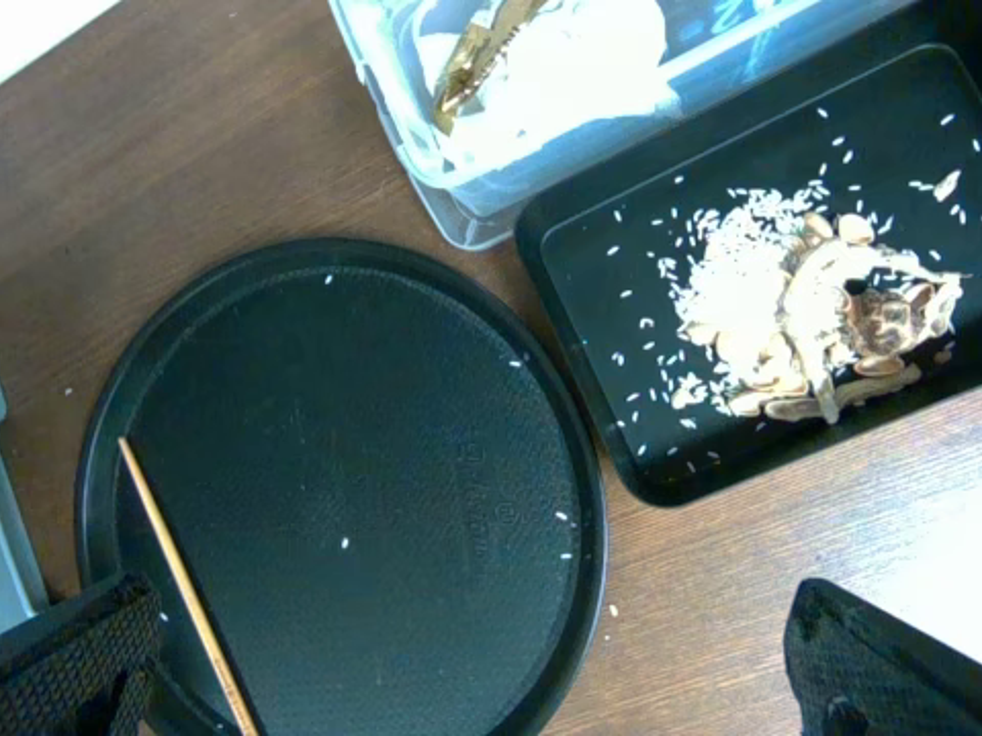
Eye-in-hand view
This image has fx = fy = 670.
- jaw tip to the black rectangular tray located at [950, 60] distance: 42.9 cm.
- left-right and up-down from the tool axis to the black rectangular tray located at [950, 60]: 26.3 cm to the right; 7.4 cm up.
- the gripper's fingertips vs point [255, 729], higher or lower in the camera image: Higher.
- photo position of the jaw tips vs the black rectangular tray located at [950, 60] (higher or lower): Lower.
